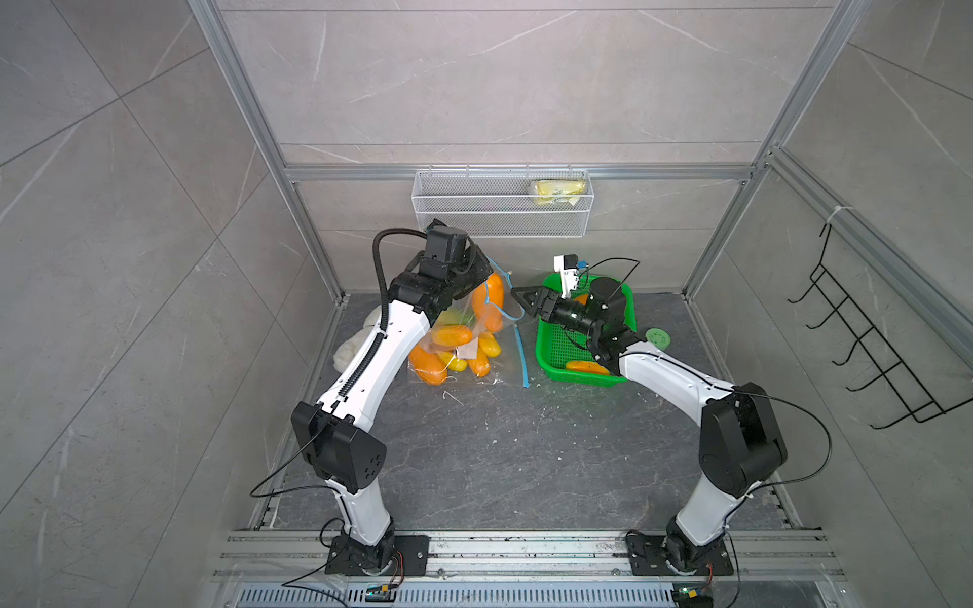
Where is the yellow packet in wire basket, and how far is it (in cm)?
(541, 187), 87.1 cm
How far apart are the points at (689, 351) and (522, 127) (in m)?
0.77
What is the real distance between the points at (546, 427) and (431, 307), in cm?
53.2
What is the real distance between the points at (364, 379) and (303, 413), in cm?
8.2
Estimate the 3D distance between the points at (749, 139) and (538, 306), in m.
0.69
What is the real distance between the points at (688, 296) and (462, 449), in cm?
91.8
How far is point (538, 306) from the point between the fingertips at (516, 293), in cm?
9.7
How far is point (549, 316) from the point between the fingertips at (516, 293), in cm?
10.8
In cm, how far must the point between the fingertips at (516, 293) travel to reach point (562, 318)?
12.2
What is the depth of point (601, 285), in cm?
67.3
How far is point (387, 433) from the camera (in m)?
0.93
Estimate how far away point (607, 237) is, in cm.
110.0
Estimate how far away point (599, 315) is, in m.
0.68
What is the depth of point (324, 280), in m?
1.20
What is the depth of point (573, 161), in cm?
93.7
